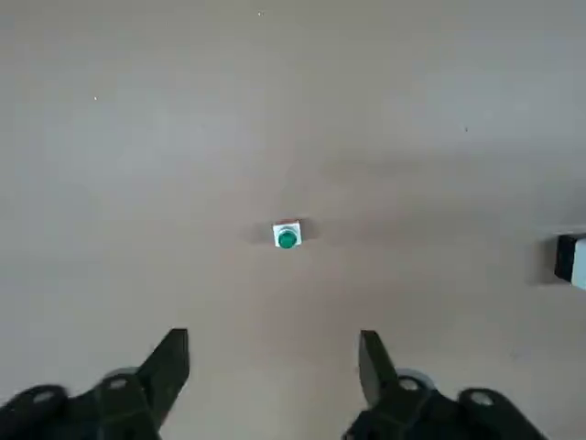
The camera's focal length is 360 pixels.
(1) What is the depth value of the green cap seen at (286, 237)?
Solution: 18.7 inches
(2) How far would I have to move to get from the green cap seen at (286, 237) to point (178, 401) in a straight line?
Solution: 14.1 inches
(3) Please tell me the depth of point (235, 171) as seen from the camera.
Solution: 20.6 inches
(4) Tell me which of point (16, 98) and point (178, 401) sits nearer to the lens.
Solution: point (16, 98)
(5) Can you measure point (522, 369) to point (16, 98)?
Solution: 35.2 inches
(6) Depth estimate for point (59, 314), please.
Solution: 22.2 inches
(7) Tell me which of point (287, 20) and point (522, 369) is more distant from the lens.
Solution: point (522, 369)
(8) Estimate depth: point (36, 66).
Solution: 19.3 inches
